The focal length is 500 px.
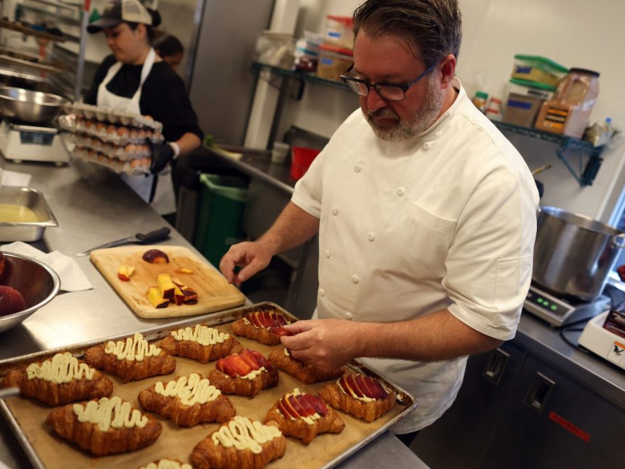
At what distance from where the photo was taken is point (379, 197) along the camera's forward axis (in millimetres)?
1537

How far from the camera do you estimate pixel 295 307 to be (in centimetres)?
332

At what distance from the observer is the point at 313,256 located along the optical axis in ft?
10.2

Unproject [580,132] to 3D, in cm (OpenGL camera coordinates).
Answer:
(132, 51, -249)

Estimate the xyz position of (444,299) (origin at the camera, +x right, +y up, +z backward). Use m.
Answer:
(0.39, -0.19, -1.50)

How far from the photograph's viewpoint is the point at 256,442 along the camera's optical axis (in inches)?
40.5

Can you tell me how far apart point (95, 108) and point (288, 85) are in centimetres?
238

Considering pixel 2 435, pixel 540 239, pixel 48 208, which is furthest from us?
pixel 540 239

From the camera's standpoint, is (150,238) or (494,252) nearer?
(494,252)

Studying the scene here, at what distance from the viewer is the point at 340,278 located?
162cm

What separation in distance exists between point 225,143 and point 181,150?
5.09ft

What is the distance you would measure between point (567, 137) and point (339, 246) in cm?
147

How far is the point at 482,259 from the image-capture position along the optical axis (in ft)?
4.25

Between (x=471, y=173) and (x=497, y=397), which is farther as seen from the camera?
(x=497, y=397)

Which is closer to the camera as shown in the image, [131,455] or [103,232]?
[131,455]

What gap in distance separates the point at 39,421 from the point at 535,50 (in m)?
2.97

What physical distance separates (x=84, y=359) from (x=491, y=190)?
43.5 inches

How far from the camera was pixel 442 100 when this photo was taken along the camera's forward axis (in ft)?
4.69

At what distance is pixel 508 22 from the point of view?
299 cm

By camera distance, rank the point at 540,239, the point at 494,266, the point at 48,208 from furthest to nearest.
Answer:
1. the point at 540,239
2. the point at 48,208
3. the point at 494,266

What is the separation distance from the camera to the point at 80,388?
1.07m

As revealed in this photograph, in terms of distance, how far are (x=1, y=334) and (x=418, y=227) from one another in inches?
45.0

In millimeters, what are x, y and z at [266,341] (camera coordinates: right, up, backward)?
(-137, -319, -1479)
